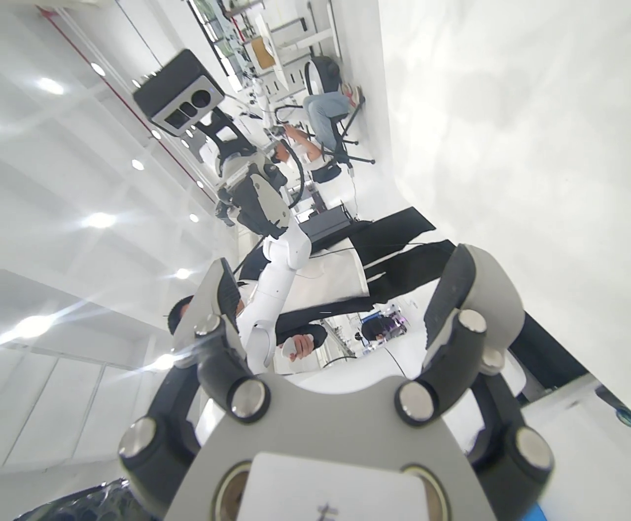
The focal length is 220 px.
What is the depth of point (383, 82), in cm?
172.3
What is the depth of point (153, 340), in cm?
430.8
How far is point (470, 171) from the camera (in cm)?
33.1
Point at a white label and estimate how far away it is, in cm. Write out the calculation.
Position in the image: (286, 487)
Opposite edges: (246, 486), (423, 486)
Apparent size = 423 - 246 = 177 px
Real size ~ 3.5 cm
Depth = focal length * real size / apparent size = 220 * 3.5 / 177 = 4.4 cm
